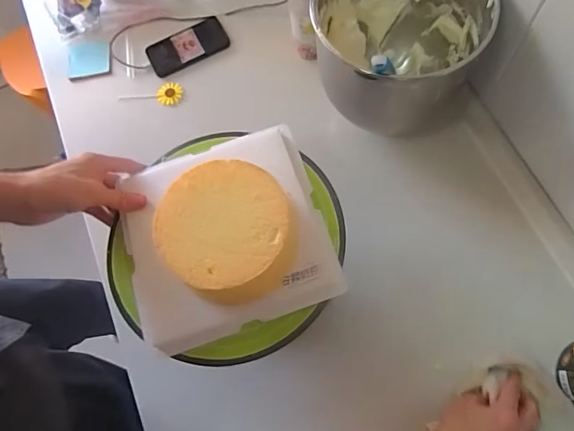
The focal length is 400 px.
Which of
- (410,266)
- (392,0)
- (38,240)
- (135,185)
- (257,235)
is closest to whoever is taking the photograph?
(257,235)

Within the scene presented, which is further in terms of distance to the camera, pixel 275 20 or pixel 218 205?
pixel 275 20

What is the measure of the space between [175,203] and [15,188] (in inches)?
6.18

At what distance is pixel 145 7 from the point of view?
2.546ft

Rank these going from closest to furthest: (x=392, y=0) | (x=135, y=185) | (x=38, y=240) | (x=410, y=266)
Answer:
(x=135, y=185) < (x=392, y=0) < (x=410, y=266) < (x=38, y=240)

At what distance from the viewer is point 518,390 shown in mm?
509

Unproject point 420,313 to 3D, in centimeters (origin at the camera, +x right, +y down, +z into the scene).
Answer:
(23.4, 17.1, 68.6)

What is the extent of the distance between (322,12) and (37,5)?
708 millimetres

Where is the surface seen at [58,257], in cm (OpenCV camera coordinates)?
(-87.2, 16.0, 163.8)

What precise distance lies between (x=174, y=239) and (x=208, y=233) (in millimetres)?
35

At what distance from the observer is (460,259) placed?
0.684 m

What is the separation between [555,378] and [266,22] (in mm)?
753

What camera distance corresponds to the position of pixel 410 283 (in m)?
0.706

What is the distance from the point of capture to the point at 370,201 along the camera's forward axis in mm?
721

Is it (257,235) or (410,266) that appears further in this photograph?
(410,266)

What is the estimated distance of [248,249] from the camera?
0.415 m

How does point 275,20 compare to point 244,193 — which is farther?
point 275,20

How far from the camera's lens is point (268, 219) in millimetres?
420

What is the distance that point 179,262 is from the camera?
16.47 inches

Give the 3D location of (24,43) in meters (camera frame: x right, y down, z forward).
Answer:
(-0.701, -0.462, 1.155)

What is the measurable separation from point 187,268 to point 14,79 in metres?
1.126

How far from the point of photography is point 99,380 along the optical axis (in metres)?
0.614

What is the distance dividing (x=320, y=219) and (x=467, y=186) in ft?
1.067
